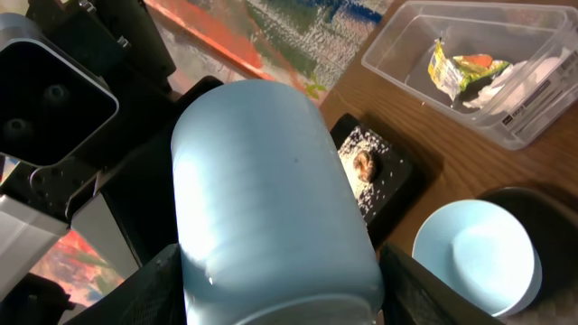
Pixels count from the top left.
Query: What forward distance along the gripper's pointing direction separates the fingertips from the small light-blue bowl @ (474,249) in millimetres? Format: JSON
Result: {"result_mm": 188}
Query: Is the target, the small light-blue bowl, left or right of where the fingers are? Format: JSON
Result: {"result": "right"}
